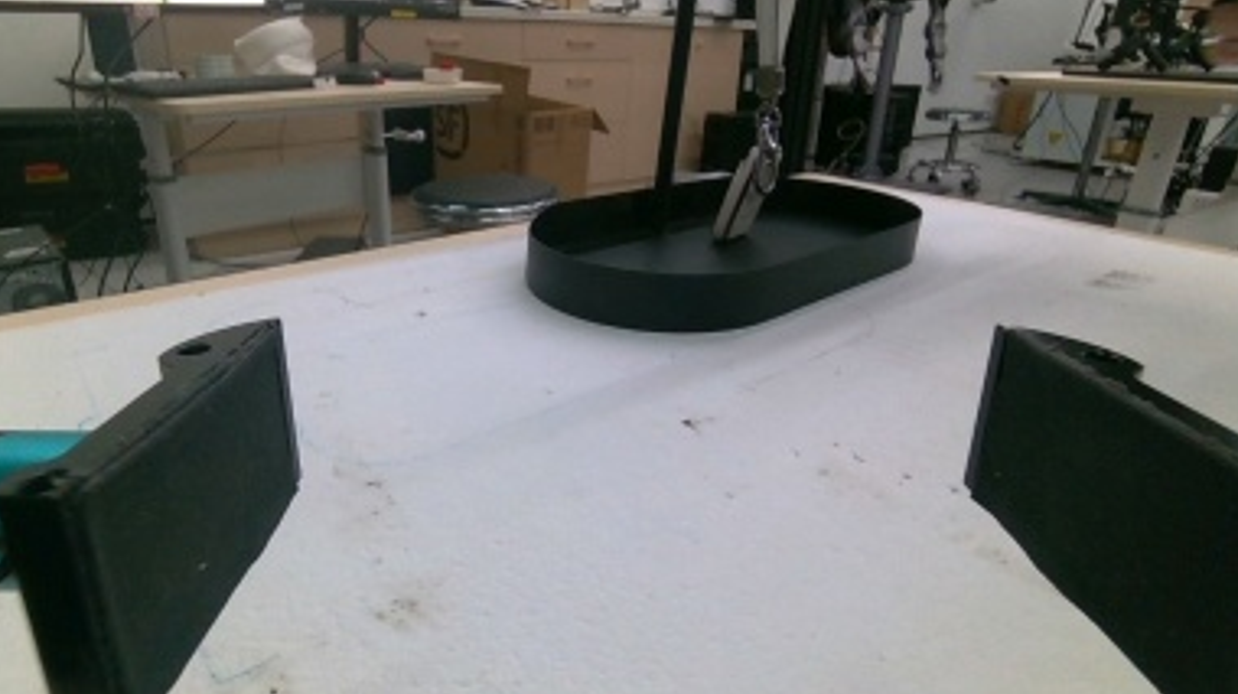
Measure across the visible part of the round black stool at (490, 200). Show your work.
Actual size ≈ 27.4 cm
Opposite edges: (419, 208), (555, 193)
Apparent size = √((555 - 419)² + (208 - 193)²) = 137 px
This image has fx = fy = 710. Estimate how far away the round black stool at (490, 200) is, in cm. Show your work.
Depth = focal length × actual size / apparent size = 710 × 27.4 / 137 = 142.0 cm
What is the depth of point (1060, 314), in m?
0.380
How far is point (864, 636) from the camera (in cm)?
17.2
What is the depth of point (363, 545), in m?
0.198
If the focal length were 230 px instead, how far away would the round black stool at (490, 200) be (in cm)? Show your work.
Depth = focal length × actual size / apparent size = 230 × 27.4 / 137 = 46.0 cm
